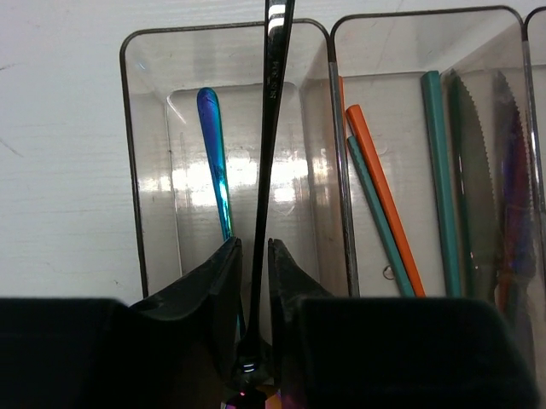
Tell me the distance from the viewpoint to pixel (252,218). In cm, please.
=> It's 18.3 cm away.
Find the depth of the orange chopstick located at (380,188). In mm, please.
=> The camera is 184 mm from the orange chopstick located at (380,188).
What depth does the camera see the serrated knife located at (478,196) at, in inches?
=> 7.4 in.
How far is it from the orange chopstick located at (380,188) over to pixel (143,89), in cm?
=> About 13.0 cm, straight-line.
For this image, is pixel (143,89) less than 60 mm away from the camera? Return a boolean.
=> False
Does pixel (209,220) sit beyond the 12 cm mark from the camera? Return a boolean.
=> True
